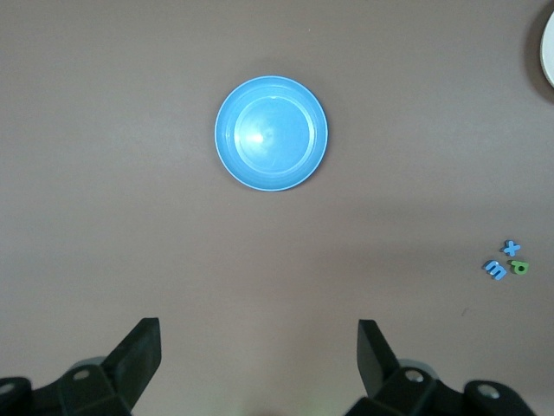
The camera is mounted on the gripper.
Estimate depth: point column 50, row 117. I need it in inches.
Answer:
Approx. 24.6 inches
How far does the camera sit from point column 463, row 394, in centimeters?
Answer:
Approx. 10.1 centimeters
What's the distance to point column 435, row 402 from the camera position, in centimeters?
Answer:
Approx. 9.7 centimeters
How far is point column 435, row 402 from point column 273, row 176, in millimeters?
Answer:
Approx. 536 millimeters
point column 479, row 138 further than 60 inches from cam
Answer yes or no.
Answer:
No
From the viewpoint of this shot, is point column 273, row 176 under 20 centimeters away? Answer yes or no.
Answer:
No
